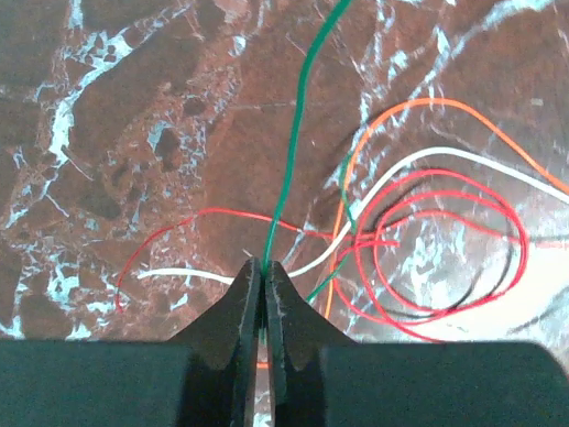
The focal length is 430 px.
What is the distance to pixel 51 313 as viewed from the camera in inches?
10.71

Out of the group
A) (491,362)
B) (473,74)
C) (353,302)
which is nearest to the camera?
(491,362)

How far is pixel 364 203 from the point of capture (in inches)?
9.55

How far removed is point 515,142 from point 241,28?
159 millimetres

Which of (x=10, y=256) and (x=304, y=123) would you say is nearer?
(x=304, y=123)

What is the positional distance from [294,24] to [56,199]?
0.176m

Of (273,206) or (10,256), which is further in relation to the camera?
(10,256)

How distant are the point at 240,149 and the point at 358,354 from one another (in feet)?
0.717

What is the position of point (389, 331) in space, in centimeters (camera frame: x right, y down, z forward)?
(6.0, 6.8, 25.2)

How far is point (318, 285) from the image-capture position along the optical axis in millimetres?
252

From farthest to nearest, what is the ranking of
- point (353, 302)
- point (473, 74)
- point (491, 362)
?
1. point (353, 302)
2. point (473, 74)
3. point (491, 362)

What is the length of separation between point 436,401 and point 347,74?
222 millimetres

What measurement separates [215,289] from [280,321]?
0.571 ft

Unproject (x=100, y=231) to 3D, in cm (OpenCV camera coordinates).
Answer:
(-11.4, 1.1, 26.0)

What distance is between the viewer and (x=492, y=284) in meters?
0.242

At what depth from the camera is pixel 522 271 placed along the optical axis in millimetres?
240

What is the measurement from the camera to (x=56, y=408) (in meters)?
0.030

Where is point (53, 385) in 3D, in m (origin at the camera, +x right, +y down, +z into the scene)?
(-0.017, 0.013, 0.031)

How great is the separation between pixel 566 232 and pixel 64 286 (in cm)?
29.5

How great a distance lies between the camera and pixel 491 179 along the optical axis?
234 millimetres

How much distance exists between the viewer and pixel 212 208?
25.2 cm

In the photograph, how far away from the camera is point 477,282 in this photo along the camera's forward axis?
9.57 inches
